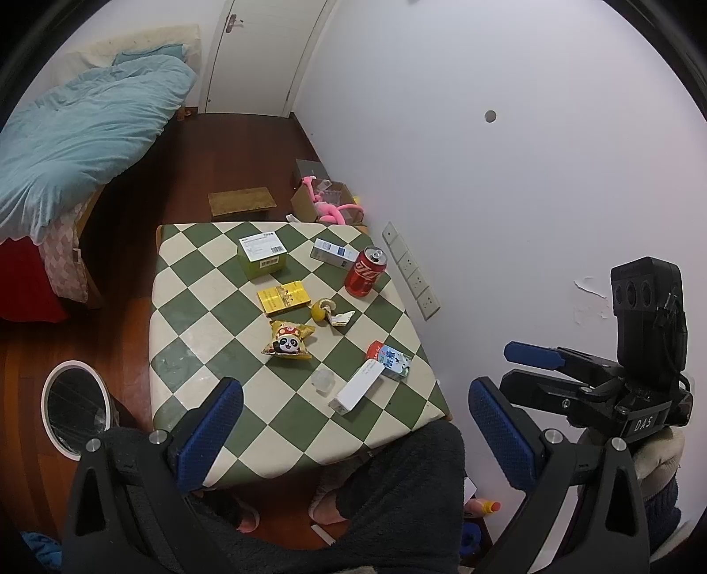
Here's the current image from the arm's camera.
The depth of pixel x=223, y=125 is 1.692 metres.
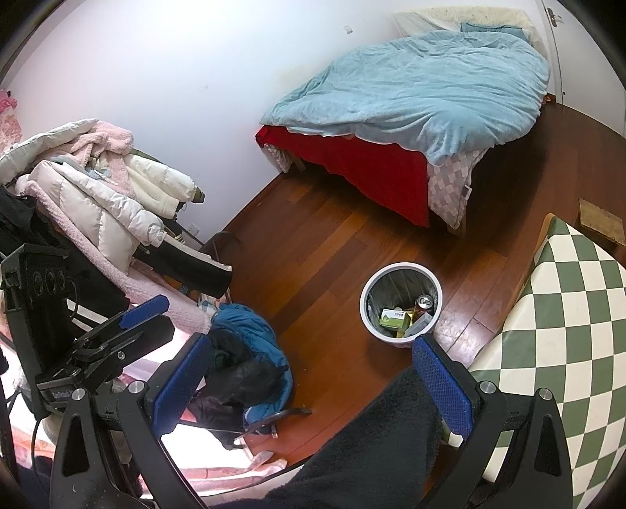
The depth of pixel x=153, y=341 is 0.110 metres.
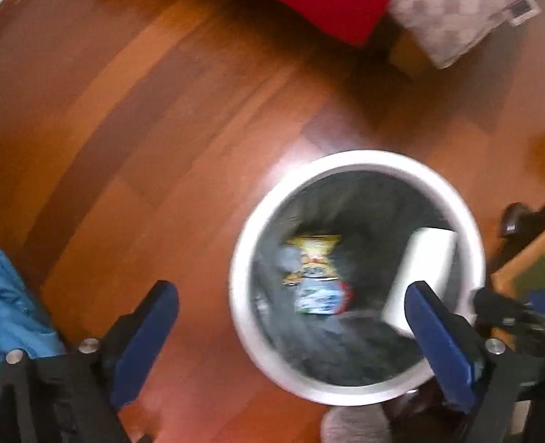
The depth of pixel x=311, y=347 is 0.335 metres.
